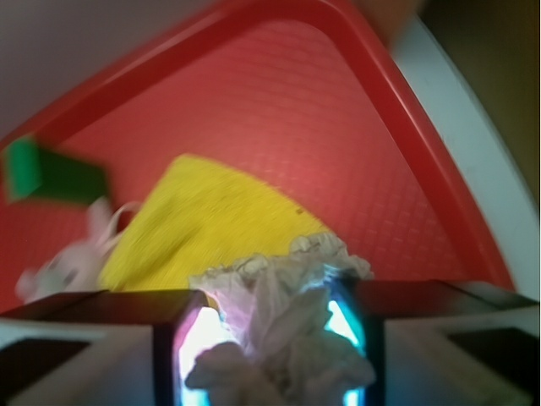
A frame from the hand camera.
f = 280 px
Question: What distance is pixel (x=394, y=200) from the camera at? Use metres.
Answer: around 0.171 m

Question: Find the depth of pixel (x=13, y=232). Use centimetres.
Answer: around 20.1 cm

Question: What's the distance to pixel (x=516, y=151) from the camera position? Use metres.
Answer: around 0.166 m

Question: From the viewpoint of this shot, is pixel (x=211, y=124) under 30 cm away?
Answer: yes

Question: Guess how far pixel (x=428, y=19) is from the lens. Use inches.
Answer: around 7.0 in

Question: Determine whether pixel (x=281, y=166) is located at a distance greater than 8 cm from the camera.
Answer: yes

